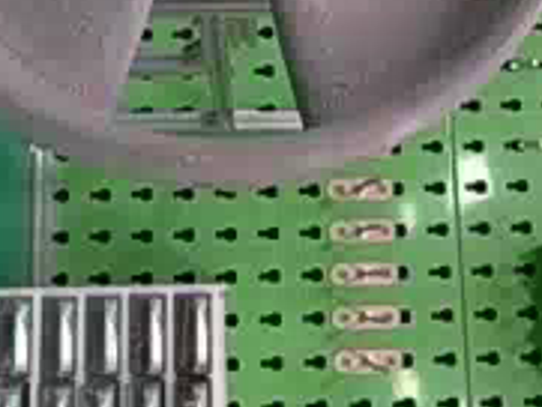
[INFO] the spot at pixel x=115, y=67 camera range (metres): 0.238
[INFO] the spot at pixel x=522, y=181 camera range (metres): 0.786
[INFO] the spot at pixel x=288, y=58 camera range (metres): 0.254
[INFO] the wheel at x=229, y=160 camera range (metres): 0.219
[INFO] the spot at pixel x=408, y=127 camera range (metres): 0.227
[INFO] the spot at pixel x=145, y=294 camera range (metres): 0.606
